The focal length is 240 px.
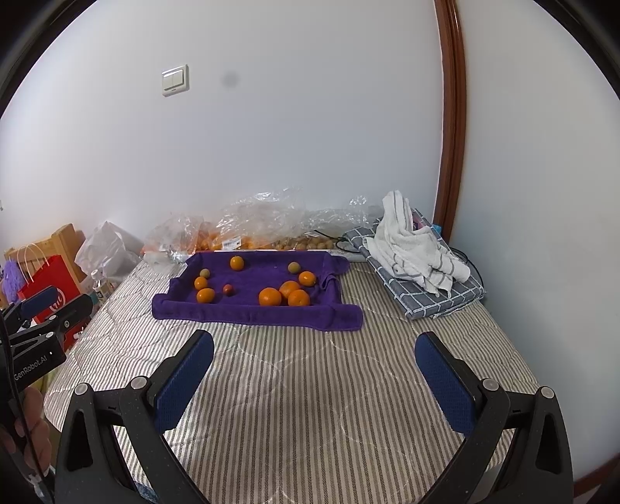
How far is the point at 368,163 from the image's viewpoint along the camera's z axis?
2.076ft

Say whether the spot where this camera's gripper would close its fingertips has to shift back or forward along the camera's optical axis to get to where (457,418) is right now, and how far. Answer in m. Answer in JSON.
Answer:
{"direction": "back", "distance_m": 0.067}

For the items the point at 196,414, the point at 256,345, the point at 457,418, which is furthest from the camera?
the point at 256,345

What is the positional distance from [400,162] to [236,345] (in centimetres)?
63.7

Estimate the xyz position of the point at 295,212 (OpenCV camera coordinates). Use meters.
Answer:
(-0.049, -0.137, 0.635)

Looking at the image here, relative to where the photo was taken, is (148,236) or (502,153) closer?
(502,153)

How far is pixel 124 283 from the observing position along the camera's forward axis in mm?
507

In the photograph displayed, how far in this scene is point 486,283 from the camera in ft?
1.688

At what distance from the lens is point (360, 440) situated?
0.229 m

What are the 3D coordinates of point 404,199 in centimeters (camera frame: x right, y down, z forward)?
(21.3, -15.1, 52.5)

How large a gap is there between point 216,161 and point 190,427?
64.5 centimetres

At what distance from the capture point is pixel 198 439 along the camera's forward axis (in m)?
0.216

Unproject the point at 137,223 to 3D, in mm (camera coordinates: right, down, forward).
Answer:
(-636, -143, 685)

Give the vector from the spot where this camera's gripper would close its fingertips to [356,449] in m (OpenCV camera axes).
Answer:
(0.049, 0.185, 0.089)

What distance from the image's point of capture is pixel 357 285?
51.5cm

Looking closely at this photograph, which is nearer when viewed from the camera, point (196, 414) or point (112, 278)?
point (196, 414)

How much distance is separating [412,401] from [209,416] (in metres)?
0.276

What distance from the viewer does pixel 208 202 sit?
2.199 ft

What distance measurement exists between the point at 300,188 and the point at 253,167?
157mm

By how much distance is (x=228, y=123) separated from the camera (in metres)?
0.551

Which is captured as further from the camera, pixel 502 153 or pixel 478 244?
pixel 478 244

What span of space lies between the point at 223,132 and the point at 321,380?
64.6 cm

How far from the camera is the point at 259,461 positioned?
202 mm

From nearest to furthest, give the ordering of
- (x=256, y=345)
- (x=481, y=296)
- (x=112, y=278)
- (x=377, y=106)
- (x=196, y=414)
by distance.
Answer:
(x=196, y=414) → (x=256, y=345) → (x=481, y=296) → (x=377, y=106) → (x=112, y=278)

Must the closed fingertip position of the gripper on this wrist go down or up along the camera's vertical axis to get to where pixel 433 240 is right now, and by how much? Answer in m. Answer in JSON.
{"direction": "up", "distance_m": 0.088}

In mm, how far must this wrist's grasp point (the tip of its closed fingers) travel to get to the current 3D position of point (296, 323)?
286

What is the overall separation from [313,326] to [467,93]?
74.4 centimetres
